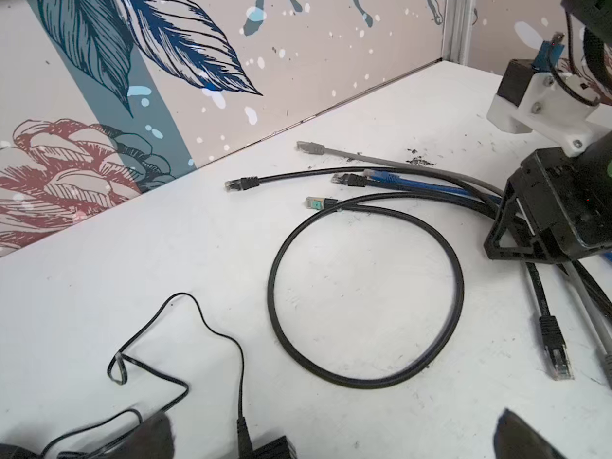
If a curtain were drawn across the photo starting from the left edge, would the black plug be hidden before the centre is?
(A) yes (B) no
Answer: (B) no
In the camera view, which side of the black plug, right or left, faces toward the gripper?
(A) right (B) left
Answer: (B) left
